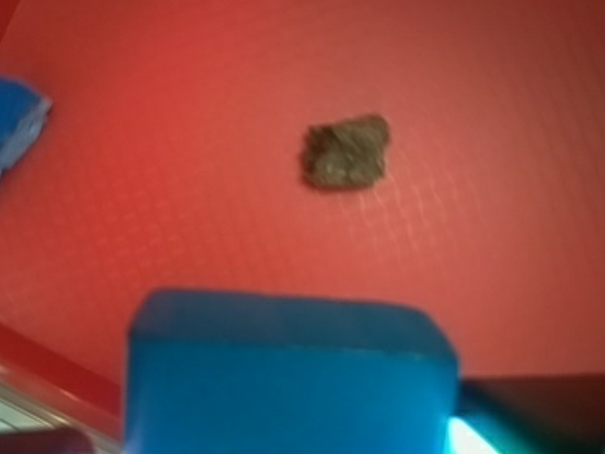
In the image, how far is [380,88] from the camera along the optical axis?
247 mm

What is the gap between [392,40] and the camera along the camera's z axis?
0.248 metres

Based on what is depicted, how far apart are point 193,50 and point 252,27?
2.9cm

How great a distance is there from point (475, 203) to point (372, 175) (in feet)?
0.161

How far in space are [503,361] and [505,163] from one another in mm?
89

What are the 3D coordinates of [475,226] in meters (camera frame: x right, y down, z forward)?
(0.078, 0.000, 0.246)

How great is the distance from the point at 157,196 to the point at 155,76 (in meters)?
0.055

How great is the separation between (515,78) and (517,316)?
107 mm

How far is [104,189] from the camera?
24.3 centimetres

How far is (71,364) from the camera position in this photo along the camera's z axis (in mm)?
240

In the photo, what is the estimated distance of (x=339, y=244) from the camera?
24.5 centimetres

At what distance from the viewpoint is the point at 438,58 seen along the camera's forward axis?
0.248 m

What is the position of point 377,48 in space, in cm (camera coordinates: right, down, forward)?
(3.4, -8.0, 24.8)

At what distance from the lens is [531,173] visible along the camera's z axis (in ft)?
0.812

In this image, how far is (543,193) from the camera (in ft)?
0.812

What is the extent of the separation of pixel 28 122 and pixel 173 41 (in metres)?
0.074

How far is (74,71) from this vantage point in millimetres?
244

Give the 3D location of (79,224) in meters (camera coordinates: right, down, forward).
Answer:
(-0.102, -0.001, 0.243)
